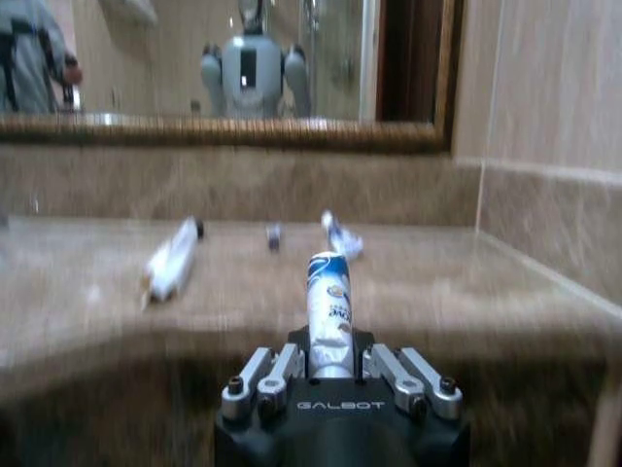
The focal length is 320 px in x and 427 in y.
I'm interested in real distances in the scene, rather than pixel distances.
What's the as-the-crow-flies distance from the spot at pixel (501,417) to the spot at pixel (563,187)? Reply in plain English.
291 mm or so.

is the spot at pixel (150,280) nearer to camera compared to the spot at pixel (432,193)
Return a boolean.
true

I'd like to know which is nearer the camera: the spot at pixel (494,46) or the spot at pixel (205,376). Reply in plain English.
The spot at pixel (205,376) is the nearer one.

From where the camera is, is the spot at pixel (563,187) the more distant one compared to the spot at pixel (501,417)? Return a boolean.
true

